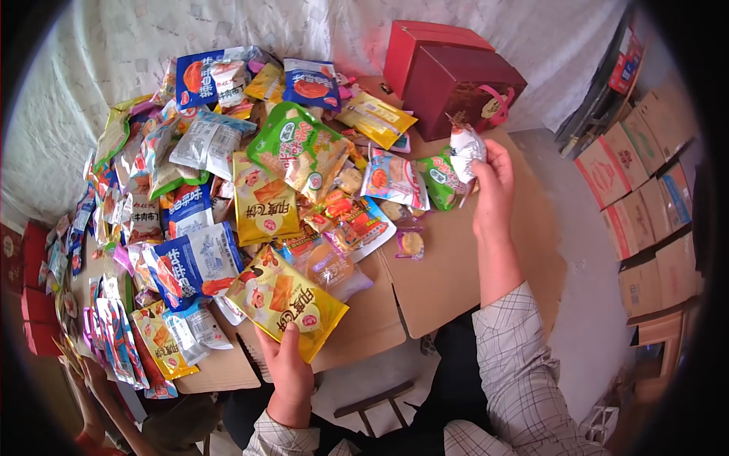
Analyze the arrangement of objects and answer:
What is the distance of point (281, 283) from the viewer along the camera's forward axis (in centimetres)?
31.5

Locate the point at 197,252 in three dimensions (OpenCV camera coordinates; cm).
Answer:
(-23.9, 5.2, 29.5)

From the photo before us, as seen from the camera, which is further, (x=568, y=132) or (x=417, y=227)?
(x=568, y=132)

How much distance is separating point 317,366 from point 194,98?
54.7 cm

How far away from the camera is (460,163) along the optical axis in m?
0.295

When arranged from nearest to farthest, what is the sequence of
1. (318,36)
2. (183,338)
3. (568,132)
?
(183,338) < (318,36) < (568,132)

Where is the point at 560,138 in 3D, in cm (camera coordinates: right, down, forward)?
(155.7, -60.5, 116.1)

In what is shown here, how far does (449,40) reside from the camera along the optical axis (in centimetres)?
39.0

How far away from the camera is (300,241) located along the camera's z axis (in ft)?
1.246

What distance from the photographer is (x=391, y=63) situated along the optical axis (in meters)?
0.525

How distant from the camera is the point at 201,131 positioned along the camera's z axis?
0.294 m

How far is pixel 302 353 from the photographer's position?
0.277 m

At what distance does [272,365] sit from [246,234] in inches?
7.83

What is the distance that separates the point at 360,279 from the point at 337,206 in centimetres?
12.4

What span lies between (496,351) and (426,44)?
57.4 centimetres

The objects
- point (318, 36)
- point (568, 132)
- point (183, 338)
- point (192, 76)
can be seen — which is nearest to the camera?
point (183, 338)

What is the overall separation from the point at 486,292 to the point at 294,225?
31.8cm

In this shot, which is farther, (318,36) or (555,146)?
(555,146)

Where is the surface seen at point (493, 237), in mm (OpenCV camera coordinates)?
(186, 25, 273)

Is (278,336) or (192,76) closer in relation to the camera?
(278,336)

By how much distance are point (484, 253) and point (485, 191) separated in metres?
0.089

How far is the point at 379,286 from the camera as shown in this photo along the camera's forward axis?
1.252 ft

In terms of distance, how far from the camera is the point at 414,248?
0.390m
